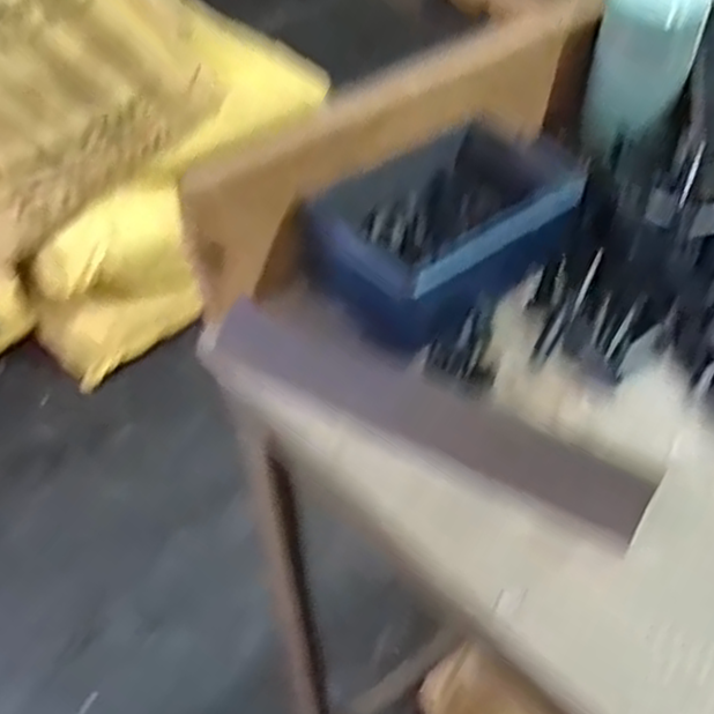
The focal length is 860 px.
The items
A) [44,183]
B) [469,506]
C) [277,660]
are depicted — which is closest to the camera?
[469,506]

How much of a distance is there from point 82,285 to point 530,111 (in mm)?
1101

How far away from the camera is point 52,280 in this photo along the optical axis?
1517 millimetres

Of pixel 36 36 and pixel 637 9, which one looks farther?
pixel 36 36

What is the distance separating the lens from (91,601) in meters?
1.304

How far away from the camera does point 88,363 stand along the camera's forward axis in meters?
1.583

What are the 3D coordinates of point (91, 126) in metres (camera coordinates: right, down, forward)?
(-0.437, -0.380, 1.425)

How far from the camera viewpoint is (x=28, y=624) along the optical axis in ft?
4.249

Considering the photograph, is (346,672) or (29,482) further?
(29,482)

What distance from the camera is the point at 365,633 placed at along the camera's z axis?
1.177 meters

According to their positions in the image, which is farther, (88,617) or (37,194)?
(37,194)

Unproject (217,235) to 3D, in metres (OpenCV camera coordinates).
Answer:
(-0.076, -0.067, 0.472)

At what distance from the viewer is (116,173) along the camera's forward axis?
1495mm

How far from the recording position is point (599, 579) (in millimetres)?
387

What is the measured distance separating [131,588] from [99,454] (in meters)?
0.276

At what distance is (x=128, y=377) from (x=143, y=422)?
127mm

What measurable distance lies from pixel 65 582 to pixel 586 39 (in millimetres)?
1116

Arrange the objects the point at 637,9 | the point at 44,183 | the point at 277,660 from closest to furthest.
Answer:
the point at 637,9, the point at 277,660, the point at 44,183

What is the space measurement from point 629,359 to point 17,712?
106.6cm

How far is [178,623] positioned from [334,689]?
24.2cm

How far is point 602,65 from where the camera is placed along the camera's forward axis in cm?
58.5

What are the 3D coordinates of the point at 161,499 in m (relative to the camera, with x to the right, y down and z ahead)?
(-0.312, 0.228, 1.387)

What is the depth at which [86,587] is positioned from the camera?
132.3 cm
